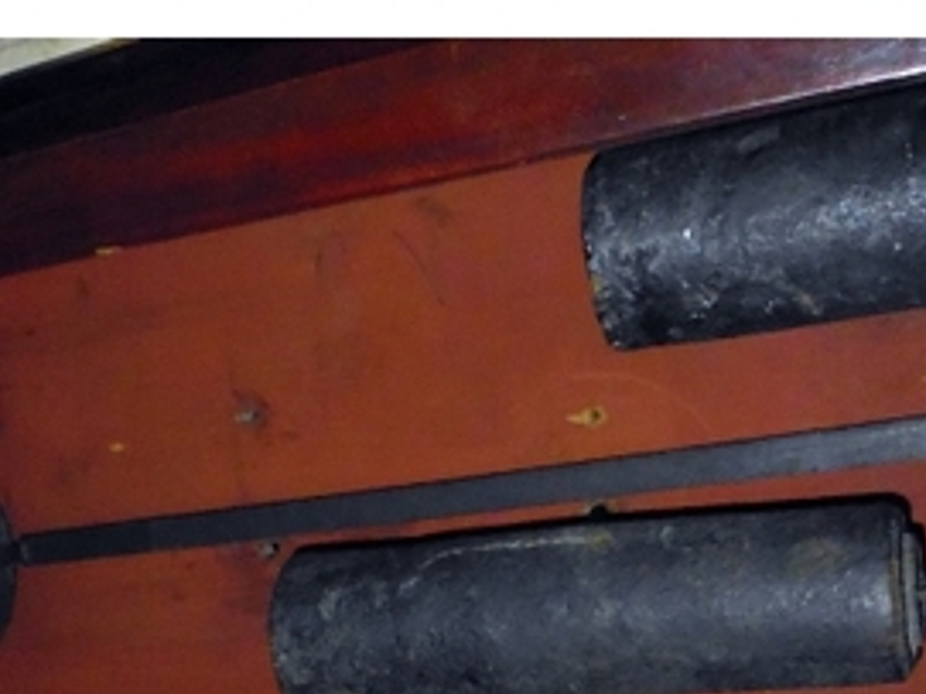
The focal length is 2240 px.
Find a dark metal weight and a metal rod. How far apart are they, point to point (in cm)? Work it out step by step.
Dark metal weight: at (606, 610), depth ≈ 90.3 cm
Metal rod: at (521, 487), depth ≈ 97.2 cm
Offset across the image ≈ 5.9 cm
Depth offset = 97.2 - 90.3 = 6.9 cm
Straight-line distance = √(offset across the image² + depth offset²) = √(5.9² + 6.9²) = 9.1 cm
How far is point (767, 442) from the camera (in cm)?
92.3
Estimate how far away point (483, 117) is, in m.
0.867
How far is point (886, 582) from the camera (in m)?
0.854
